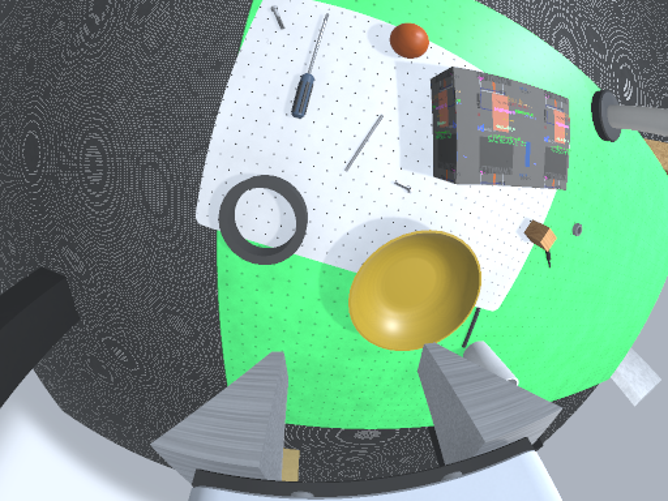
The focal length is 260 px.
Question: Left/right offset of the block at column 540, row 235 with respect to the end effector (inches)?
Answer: Just about 10.9 in right.

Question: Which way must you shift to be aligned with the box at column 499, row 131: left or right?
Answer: Confirmed: right.

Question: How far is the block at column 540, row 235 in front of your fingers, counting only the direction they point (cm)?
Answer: Approximately 18.1 cm.

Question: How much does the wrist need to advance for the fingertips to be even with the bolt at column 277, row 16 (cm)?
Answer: Roughly 20.4 cm ahead of the tips.

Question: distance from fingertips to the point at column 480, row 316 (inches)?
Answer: Roughly 13.9 in.

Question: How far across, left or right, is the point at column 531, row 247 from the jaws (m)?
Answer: Probably 0.298 m right.

